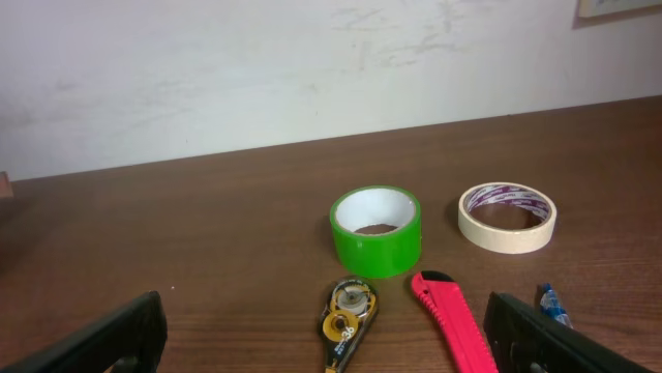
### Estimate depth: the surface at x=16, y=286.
~410mm

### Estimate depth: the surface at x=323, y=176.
~511mm

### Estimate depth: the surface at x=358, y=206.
~374mm

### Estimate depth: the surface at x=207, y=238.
~426mm

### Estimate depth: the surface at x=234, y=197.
~505mm

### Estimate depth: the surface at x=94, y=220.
~520mm

